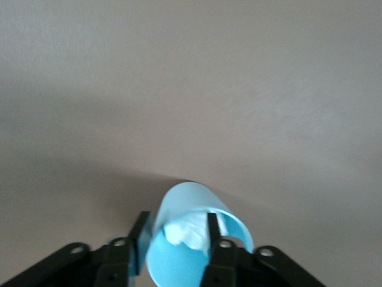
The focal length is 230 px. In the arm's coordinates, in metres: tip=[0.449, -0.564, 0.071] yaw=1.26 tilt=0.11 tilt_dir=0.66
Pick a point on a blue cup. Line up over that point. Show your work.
Blue cup: at (179, 263)
Going straight down, the gripper lands at: (177, 217)
Offset right in the picture ≈ 0.001 m
Offset up in the picture ≈ -0.034 m
Picture right, in the arm's axes = (cos(yaw), sin(yaw)) = (cos(1.26), sin(1.26)) = (0.306, 0.952)
Picture up, in the arm's axes = (-sin(yaw), cos(yaw)) = (-0.952, 0.306)
Move = offset right × picture right + offset up × picture up = 0.001 × (0.306, 0.952) + (-0.034) × (-0.952, 0.306) = (0.033, -0.009) m
Target = tip + move = (0.449, -0.564) + (0.033, -0.009) = (0.482, -0.573) m
Length of the move = √(0.033² + (-0.009)²) = 0.034 m
Already lined up (within 0.02 m)? 0.034 ≥ 0.02, so no
